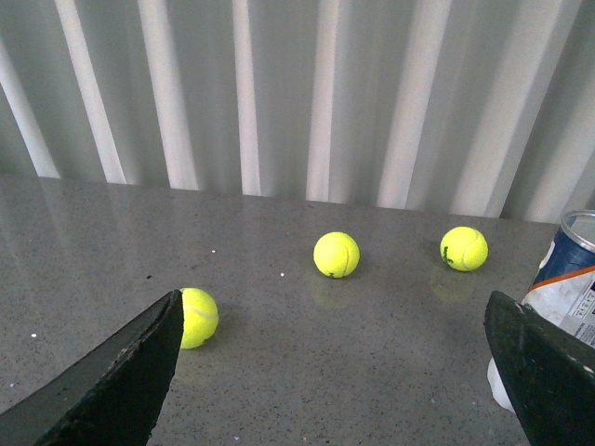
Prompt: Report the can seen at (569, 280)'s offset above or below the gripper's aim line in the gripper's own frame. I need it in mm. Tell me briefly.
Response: Move 115 millimetres down.

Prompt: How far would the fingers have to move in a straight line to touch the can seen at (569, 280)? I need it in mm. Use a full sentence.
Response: Distance from the claw tips to the can seen at (569, 280) is estimated at 288 millimetres.

